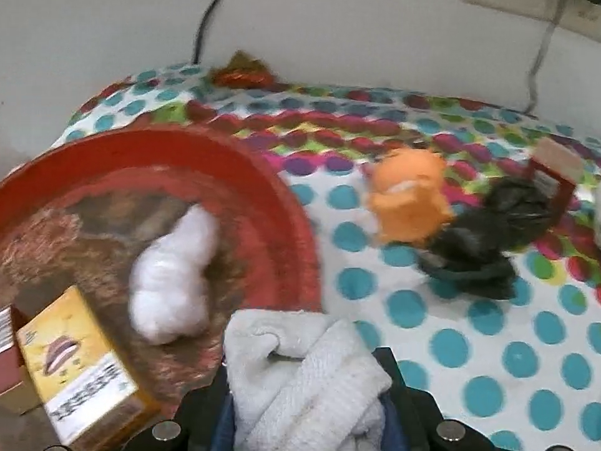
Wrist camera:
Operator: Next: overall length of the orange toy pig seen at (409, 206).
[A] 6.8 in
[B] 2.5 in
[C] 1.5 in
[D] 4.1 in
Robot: B
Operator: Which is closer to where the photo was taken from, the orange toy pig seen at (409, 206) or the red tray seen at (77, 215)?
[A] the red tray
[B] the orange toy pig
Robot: B
